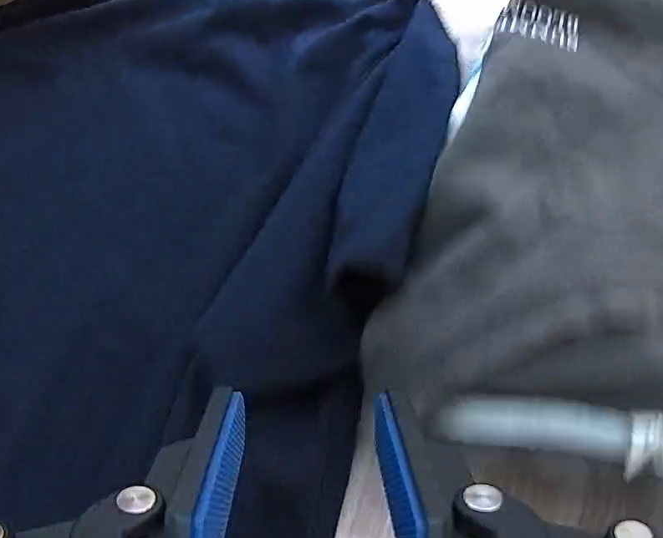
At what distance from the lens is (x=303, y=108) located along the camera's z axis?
0.279m

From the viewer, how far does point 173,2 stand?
0.317m

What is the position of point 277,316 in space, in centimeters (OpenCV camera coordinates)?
(-2.4, 2.1, 22.2)

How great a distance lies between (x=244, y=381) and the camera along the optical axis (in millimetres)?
214

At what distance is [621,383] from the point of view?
143 millimetres

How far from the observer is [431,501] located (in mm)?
78

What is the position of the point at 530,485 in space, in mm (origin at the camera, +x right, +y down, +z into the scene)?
(90, 96, 202)

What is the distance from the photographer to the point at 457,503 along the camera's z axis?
7.6 cm

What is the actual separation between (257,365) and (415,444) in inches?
5.13

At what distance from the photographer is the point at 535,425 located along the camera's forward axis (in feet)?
0.499

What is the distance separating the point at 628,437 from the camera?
14.0 cm

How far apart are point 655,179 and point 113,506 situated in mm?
187

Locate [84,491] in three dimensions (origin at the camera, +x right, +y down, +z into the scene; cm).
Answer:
(-11.7, 10.7, 20.8)

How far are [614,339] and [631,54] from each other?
4.63 inches

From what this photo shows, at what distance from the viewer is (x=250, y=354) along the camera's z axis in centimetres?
21.7

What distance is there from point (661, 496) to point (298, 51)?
31.7 cm
